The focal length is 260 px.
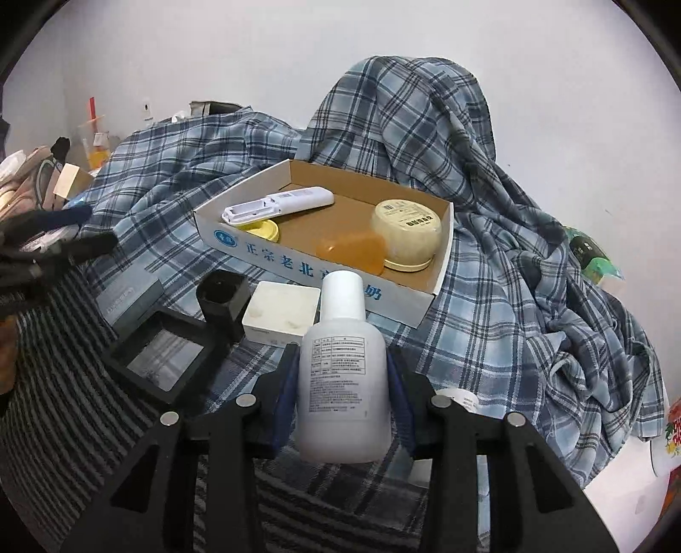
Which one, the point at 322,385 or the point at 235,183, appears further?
the point at 235,183

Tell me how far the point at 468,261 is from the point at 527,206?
12.7cm

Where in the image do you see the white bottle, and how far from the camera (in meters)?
(342,374), 0.091 meters

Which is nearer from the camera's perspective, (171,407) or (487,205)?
(171,407)

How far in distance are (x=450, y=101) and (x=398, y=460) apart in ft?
1.205

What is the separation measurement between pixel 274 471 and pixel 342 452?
7.1cm

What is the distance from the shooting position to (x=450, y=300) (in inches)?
9.07

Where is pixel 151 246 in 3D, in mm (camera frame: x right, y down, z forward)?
(-219, -44, 246)

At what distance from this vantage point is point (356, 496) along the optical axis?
0.358ft

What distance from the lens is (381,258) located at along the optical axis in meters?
0.232

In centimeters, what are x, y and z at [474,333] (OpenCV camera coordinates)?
(11.7, 4.3, 20.4)

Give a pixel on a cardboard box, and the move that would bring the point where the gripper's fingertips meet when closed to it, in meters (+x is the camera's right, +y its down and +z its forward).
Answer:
[272,251], offset (-0.056, -0.064, 0.081)

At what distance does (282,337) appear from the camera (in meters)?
0.170

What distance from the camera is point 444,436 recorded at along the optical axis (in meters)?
0.058

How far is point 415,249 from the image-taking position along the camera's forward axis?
0.747 ft

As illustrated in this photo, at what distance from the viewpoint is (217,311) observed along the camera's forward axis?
0.509 feet

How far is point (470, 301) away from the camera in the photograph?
0.766 ft

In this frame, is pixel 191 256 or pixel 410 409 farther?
pixel 191 256

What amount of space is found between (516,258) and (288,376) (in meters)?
0.294
